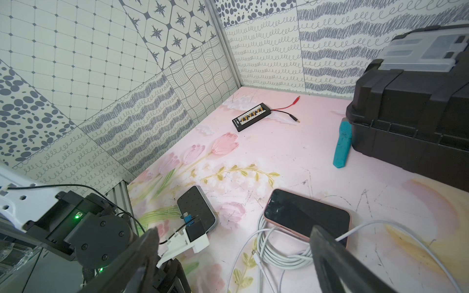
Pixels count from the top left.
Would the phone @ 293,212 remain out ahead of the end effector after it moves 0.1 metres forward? Yes.
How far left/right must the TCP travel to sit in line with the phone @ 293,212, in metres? Right by 0.123 metres.
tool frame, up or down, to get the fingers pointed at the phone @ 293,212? Down.
